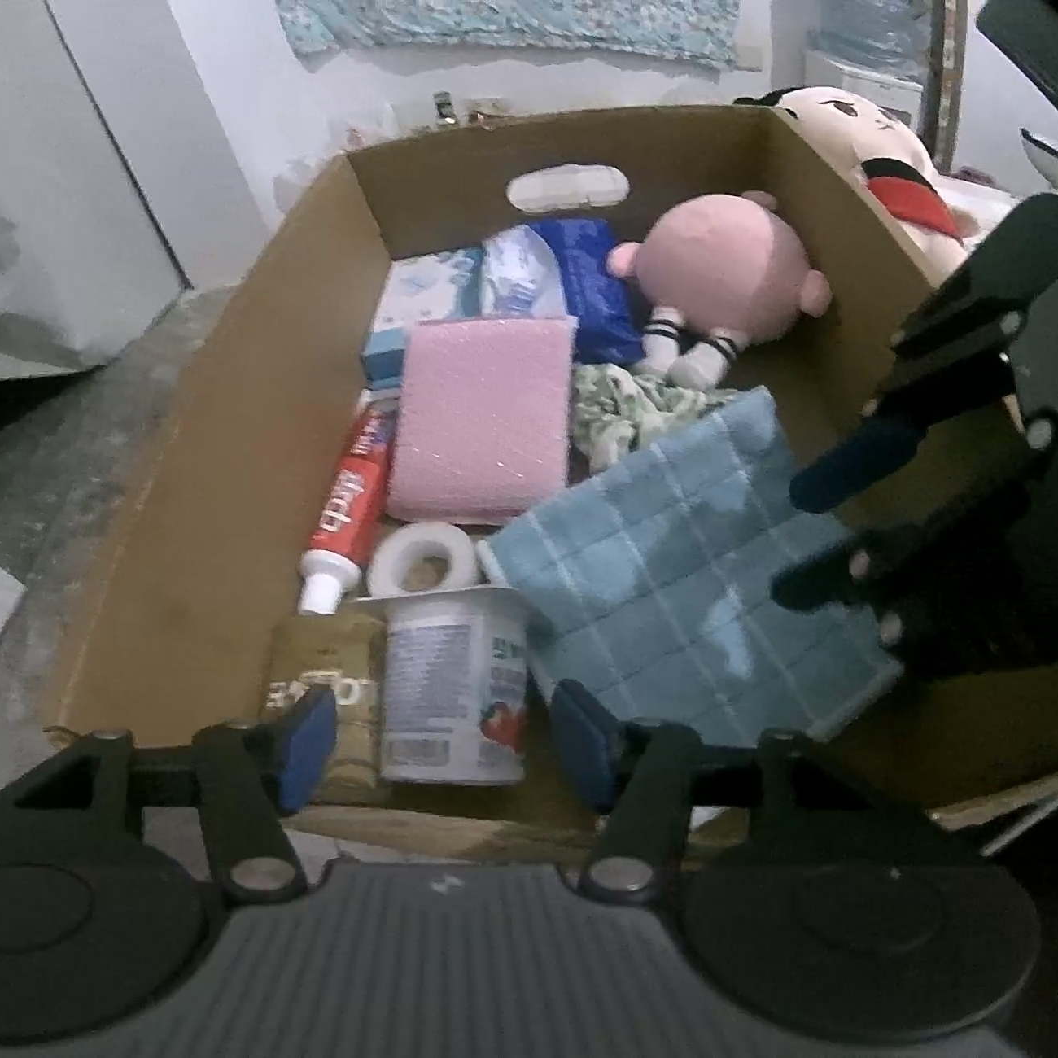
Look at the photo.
At which pixel can you see a white tape roll, and how far away, in cm? Format: JSON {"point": [424, 548], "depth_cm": 26}
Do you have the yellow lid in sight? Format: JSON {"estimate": false}
Tell me how far into the scene the pink plush doll @ (732,277) sits, measured from the camera. Answer in cm. Round it. Format: JSON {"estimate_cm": 25}
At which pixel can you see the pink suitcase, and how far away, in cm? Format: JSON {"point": null, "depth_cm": null}
